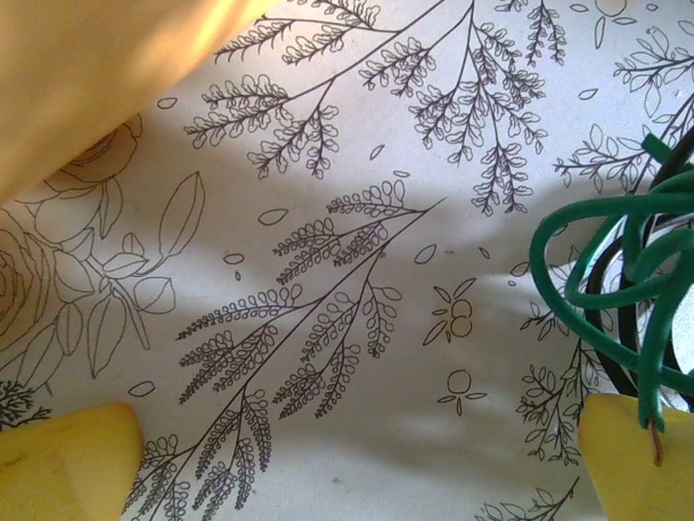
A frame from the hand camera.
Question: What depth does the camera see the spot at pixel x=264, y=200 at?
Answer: 104 mm

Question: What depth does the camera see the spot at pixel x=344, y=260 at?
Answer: 104 mm

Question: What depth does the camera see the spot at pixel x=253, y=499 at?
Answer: 96 mm

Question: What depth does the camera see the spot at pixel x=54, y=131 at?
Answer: 80 mm

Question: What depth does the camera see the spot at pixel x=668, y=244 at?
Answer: 65 mm

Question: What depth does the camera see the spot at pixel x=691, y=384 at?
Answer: 80 mm

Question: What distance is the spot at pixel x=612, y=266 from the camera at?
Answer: 109 mm

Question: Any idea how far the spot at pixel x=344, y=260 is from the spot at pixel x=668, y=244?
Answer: 62 mm

